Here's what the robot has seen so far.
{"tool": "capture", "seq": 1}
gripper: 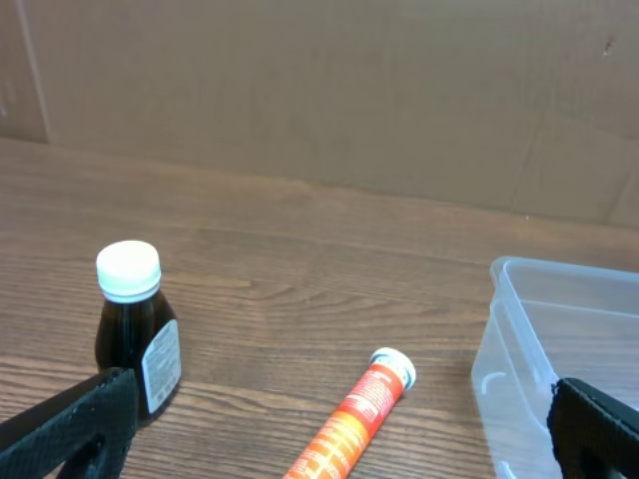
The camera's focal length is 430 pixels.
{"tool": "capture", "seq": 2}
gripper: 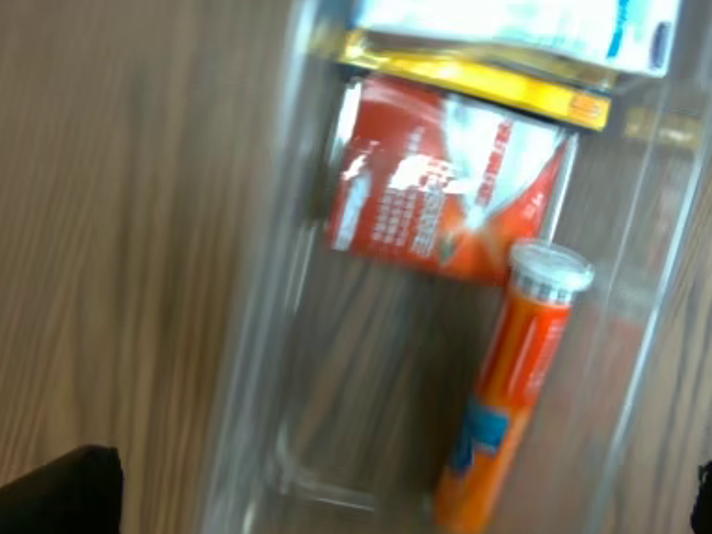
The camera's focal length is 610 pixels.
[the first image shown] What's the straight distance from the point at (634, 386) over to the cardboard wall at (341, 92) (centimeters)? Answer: 44.1
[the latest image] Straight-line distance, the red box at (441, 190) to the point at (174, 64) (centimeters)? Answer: 13.2
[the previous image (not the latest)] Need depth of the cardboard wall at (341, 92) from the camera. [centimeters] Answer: 55.4
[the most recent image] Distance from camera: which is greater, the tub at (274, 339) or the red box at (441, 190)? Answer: tub
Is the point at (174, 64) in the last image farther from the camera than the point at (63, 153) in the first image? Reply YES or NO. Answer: NO.
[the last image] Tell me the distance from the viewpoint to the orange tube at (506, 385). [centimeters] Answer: 24.0
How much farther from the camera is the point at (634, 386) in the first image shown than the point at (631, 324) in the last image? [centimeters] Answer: 4.6
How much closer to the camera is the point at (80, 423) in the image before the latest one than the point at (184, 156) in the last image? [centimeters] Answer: 20.0
